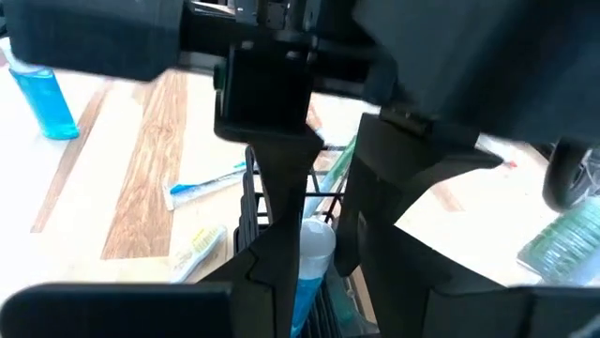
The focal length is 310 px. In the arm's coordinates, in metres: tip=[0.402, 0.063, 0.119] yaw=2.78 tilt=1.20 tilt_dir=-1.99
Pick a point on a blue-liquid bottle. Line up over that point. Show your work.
Blue-liquid bottle: pixel (34, 76)
Where the gripper would land: (307, 283)
Offset right in the picture ≈ -0.223 m
Offset up in the picture ≈ 0.167 m
Picture right, in the arm's axes = (cos(yaw), sin(yaw)) = (cos(2.78), sin(2.78)) = (-0.935, 0.354)
Picture up, in the arm's axes = (-sin(yaw), cos(yaw)) = (-0.354, -0.935)
Move = offset right * picture right + offset up * picture up = -0.223 * (-0.935, 0.354) + 0.167 * (-0.354, -0.935) = (0.149, -0.235) m
New position = tip + move = (0.402, 0.063) + (0.149, -0.235) = (0.551, -0.172) m
Length of the move = sqrt(0.149^2 + (-0.235)^2) = 0.278 m
Lined up before moving (within 0.02 m)? 0.278 >= 0.02, so no
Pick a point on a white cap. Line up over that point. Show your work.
White cap: pixel (317, 235)
Where the gripper would land: (307, 283)
Offset right in the picture ≈ 0.003 m
Offset up in the picture ≈ 0.016 m
Picture right, in the arm's axes = (cos(yaw), sin(yaw)) = (cos(2.78), sin(2.78)) = (-0.935, 0.354)
Picture up, in the arm's axes = (-sin(yaw), cos(yaw)) = (-0.354, -0.935)
Move = offset right * picture right + offset up * picture up = 0.003 * (-0.935, 0.354) + 0.016 * (-0.354, -0.935) = (-0.008, -0.014) m
New position = tip + move = (0.402, 0.063) + (-0.008, -0.014) = (0.394, 0.049) m
Length of the move = sqrt((-0.008)^2 + (-0.014)^2) = 0.016 m
Lined up before moving (within 0.02 m)? 0.016 < 0.02, so yes
